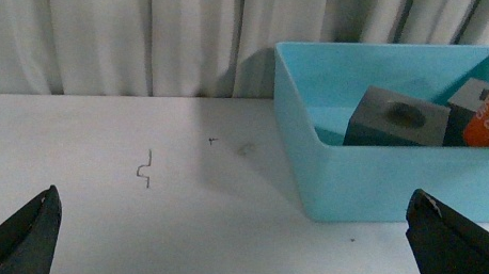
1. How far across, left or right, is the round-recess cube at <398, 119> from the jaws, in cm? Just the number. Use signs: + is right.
22.0
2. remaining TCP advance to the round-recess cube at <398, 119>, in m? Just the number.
0.309
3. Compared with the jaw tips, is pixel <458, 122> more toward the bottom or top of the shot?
top
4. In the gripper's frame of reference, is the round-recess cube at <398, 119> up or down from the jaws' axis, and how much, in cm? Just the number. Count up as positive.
-17.3
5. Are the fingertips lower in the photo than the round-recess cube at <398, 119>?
yes
